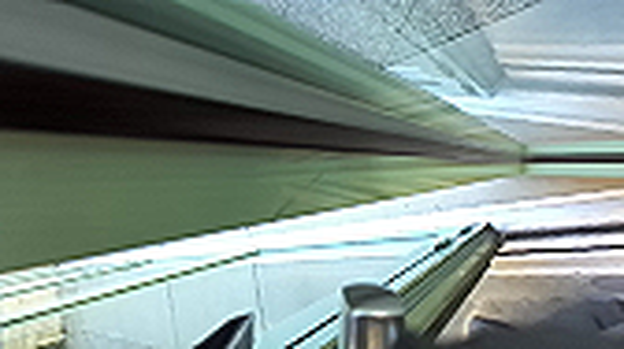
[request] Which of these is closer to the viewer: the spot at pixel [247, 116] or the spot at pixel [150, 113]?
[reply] the spot at pixel [150, 113]
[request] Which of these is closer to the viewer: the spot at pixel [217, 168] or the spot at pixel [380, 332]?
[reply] the spot at pixel [380, 332]
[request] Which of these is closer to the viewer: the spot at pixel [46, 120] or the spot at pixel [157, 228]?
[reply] the spot at pixel [46, 120]
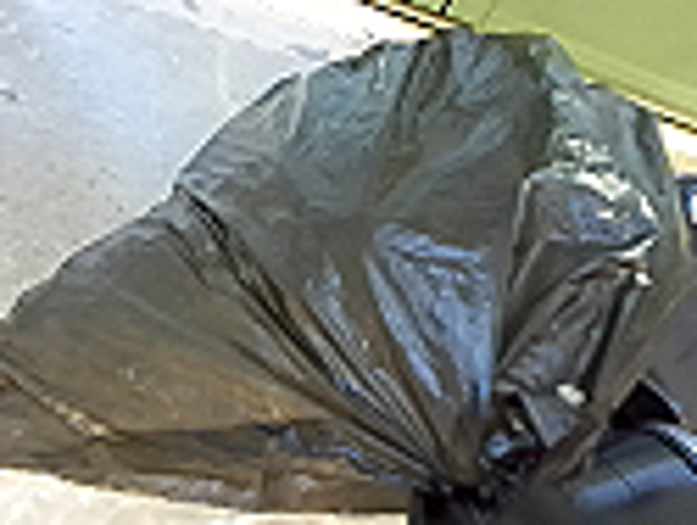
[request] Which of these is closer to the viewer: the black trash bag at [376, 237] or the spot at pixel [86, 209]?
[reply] the black trash bag at [376, 237]
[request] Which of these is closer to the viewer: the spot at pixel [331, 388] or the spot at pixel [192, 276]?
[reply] the spot at pixel [331, 388]
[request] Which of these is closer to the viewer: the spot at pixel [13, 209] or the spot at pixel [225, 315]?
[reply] the spot at pixel [225, 315]
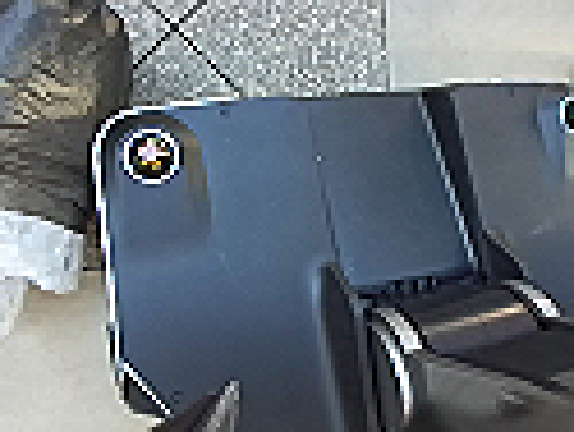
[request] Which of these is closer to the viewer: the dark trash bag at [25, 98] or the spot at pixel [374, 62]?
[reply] the dark trash bag at [25, 98]
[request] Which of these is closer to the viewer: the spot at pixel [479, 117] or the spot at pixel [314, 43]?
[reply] the spot at pixel [479, 117]
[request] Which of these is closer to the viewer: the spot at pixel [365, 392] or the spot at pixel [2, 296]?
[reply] the spot at pixel [365, 392]
